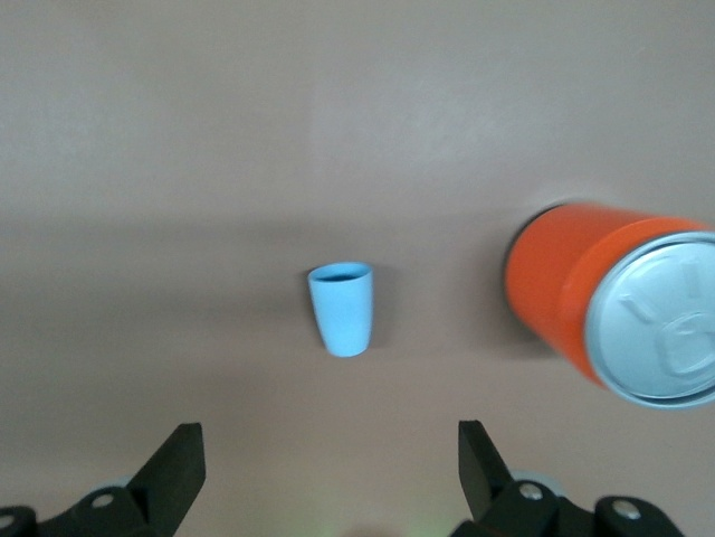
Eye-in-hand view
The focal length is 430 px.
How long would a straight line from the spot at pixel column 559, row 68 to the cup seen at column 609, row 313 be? Roughly 31.0 cm.
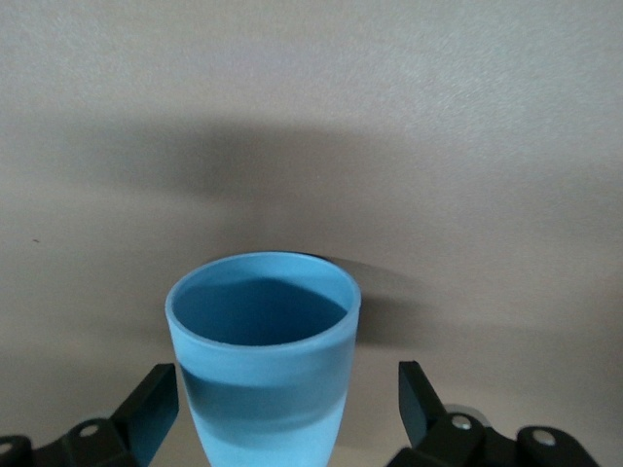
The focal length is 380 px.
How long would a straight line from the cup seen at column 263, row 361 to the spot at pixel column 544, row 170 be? Roughly 14.1 cm.
